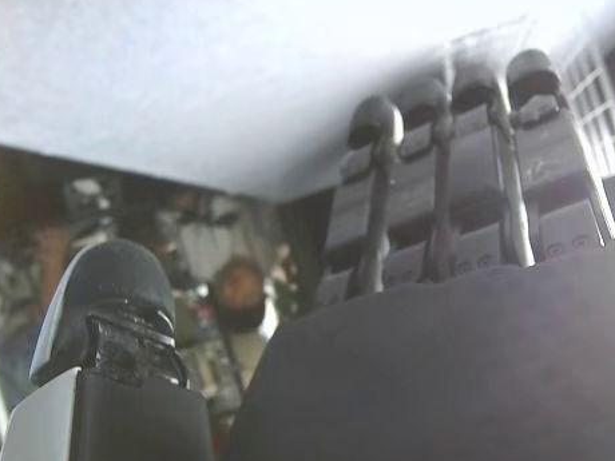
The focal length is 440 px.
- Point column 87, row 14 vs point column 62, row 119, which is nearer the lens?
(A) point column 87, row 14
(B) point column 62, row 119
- (A)
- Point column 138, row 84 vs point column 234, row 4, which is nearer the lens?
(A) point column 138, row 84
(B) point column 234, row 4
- (B)
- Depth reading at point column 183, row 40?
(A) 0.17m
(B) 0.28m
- (B)
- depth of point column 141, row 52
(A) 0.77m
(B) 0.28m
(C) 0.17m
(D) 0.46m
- (B)
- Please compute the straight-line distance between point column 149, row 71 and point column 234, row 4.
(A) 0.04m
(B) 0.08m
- (B)
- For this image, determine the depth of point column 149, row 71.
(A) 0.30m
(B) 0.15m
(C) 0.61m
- (A)
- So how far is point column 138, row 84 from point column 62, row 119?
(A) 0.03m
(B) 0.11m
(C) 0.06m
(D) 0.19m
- (C)
